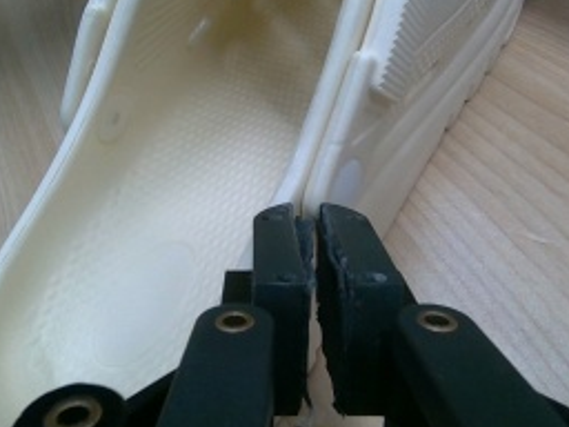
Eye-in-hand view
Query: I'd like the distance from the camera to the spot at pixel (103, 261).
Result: about 0.17 m
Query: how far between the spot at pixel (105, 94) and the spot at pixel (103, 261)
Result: about 0.06 m
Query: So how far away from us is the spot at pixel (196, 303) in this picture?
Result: about 0.16 m
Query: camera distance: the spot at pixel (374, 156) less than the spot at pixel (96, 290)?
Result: yep
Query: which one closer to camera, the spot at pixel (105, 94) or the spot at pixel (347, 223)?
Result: the spot at pixel (347, 223)
